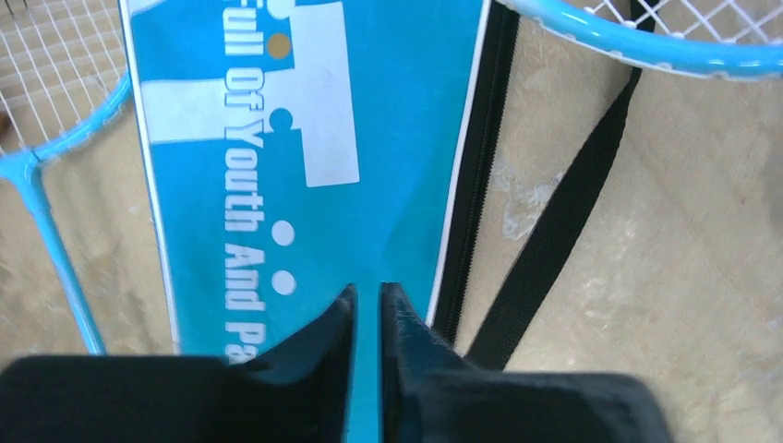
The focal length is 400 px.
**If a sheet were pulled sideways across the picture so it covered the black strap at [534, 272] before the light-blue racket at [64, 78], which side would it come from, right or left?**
Right

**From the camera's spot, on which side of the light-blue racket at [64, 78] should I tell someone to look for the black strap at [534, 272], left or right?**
Right

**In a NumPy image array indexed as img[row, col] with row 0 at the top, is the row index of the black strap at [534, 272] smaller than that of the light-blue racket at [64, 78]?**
No

